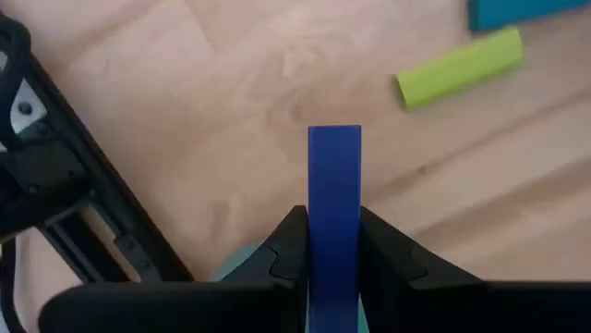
<question>Estimate the distance between the camera and point 232,152. (in mm)</question>
<answer>230 mm</answer>
<question>Is point 145,237 or is the long blue wooden bar at 333,203 the farther one from the camera?</question>
<answer>Point 145,237</answer>
<question>distance from camera to point 347,316 in mm?</question>
<answer>87 mm</answer>
